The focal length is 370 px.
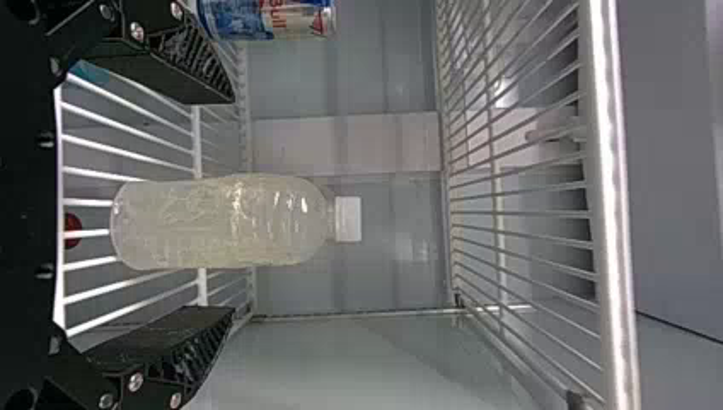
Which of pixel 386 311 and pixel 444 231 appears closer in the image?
pixel 386 311

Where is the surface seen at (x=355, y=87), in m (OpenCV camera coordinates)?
(-0.017, -0.168, 0.539)

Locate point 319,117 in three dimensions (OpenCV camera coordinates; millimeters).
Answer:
(-69, -125, 538)

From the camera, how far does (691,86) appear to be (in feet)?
1.147

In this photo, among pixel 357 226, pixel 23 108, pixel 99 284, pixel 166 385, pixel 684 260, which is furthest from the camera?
pixel 99 284

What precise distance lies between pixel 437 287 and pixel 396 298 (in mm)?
61

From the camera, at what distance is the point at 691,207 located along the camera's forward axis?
0.357 metres

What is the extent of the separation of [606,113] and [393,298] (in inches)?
15.96

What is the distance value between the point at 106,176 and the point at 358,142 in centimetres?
33.9

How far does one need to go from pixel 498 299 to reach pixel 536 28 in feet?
1.329

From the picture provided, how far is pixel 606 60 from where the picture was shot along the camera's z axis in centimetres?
18.4

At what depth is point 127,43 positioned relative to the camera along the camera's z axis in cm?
11.0

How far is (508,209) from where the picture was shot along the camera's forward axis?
1.758ft

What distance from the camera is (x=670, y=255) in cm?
38.5

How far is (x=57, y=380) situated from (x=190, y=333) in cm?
5.2

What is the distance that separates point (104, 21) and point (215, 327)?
4.44 inches

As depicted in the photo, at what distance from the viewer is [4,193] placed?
0.257ft

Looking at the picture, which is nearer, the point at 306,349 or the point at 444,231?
the point at 306,349

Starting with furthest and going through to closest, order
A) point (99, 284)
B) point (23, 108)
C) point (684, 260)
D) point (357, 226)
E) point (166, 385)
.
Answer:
point (99, 284)
point (684, 260)
point (357, 226)
point (166, 385)
point (23, 108)

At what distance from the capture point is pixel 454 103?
1.532 ft

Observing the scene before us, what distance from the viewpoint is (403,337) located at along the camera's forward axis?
40.2cm

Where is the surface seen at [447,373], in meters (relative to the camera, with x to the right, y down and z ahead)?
(0.067, 0.141, 0.307)

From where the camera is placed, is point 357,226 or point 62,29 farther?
point 357,226
